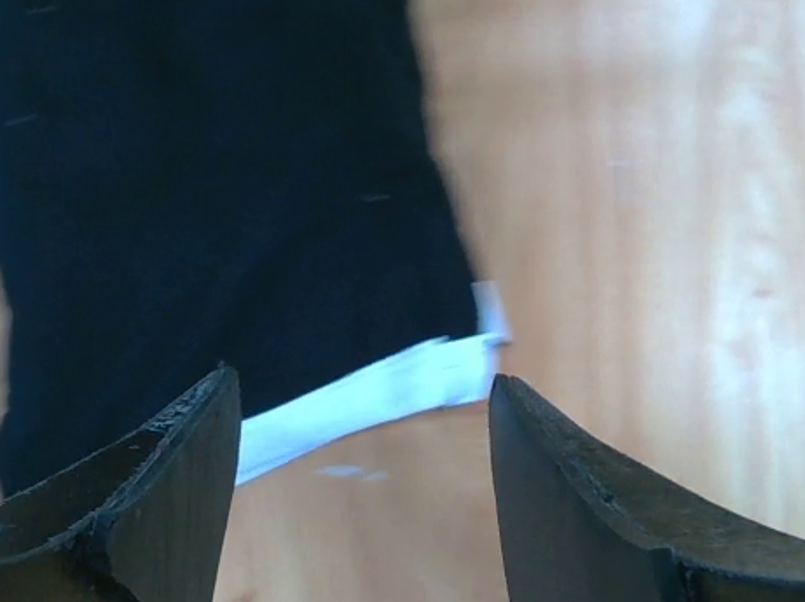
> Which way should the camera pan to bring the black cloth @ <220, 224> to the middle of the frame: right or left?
Left.
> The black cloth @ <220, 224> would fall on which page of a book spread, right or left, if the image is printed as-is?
Left.
